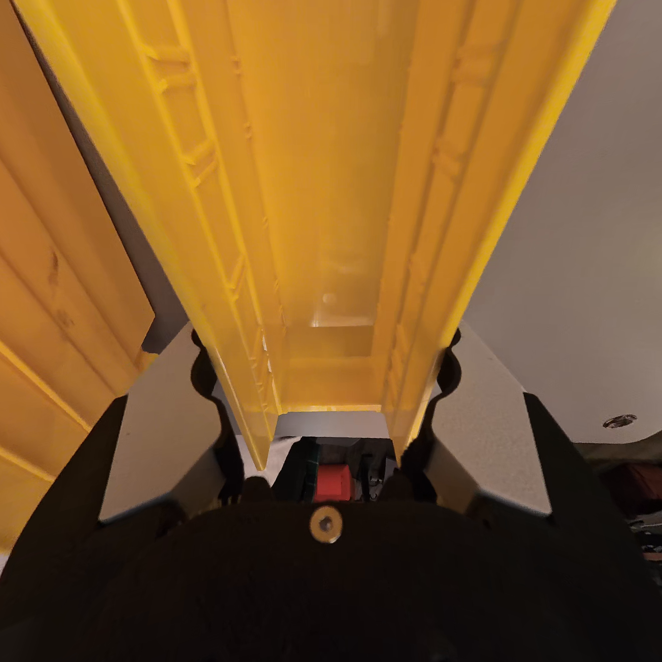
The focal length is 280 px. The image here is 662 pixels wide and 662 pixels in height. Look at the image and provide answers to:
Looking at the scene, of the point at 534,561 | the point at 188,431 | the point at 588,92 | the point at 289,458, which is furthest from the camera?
the point at 289,458

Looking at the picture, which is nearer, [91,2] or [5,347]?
[91,2]

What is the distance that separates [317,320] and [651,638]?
195 mm

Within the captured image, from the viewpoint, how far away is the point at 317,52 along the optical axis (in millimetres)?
117

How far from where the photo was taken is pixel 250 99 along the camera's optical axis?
0.411 feet

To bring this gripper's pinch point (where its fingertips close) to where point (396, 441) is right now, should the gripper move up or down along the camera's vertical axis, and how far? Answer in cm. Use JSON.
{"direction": "down", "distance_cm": 8.3}

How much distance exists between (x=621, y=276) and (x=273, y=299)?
254mm

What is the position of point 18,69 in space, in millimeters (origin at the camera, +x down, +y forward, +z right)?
(-107, 114, -128)

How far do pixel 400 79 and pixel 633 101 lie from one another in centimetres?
11.7

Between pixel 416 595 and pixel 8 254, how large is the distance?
168mm

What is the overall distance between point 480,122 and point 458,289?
44mm

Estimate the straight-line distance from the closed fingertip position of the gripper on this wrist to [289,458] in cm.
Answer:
66.5

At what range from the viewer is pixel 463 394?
0.082 meters

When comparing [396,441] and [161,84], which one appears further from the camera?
[396,441]

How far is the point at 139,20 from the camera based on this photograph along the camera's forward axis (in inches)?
2.40

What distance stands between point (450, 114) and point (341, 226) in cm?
8.9

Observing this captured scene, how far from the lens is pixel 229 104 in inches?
4.02

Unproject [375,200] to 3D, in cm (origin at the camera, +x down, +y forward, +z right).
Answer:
(-7.4, 15.9, 2.5)

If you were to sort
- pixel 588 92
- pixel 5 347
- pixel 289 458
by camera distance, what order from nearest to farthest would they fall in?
pixel 5 347, pixel 588 92, pixel 289 458

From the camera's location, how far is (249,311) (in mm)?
132

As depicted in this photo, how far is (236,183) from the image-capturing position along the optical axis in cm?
11.2

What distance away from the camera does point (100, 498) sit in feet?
0.190

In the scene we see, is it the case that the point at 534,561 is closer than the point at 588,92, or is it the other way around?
the point at 534,561

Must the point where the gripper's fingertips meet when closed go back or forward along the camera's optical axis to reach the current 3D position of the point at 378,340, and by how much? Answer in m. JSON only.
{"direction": "forward", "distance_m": 0.047}

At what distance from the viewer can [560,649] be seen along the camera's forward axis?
38 mm

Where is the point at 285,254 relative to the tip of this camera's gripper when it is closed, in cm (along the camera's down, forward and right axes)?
(-3.7, 2.8, -2.8)

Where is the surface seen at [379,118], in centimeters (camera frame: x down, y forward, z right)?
(-10.1, 13.2, 2.3)
